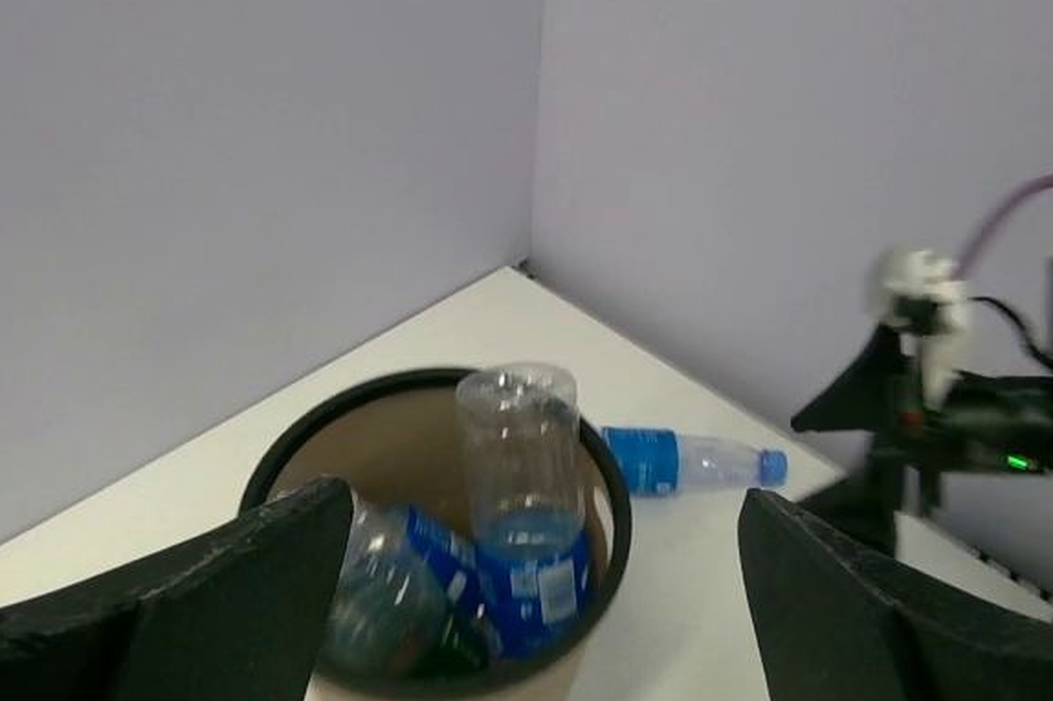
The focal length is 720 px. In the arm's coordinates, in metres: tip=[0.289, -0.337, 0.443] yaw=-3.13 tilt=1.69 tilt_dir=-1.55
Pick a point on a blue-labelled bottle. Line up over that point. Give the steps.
Blue-labelled bottle: at (520, 408)
Going straight down, the gripper lands: below the image
Offset right in the image ~ -0.007 m
Offset up in the image ~ 0.173 m
Image right, in the arm's axes = (cos(yaw), sin(yaw)) = (cos(-3.13), sin(-3.13)) = (-1.000, -0.012)
Image up, in the arm's axes = (-sin(yaw), cos(yaw)) = (0.012, -1.000)
Move = offset right * image right + offset up * image up = -0.007 * (-1.000, -0.012) + 0.173 * (0.012, -1.000) = (0.009, -0.173) m
Goal = tip + move = (0.289, -0.337) + (0.009, -0.173) = (0.298, -0.510) m
Length of the move = sqrt(0.009**2 + (-0.173)**2) = 0.173 m
Lined up already (within 0.02 m)? 0.173 >= 0.02, so no
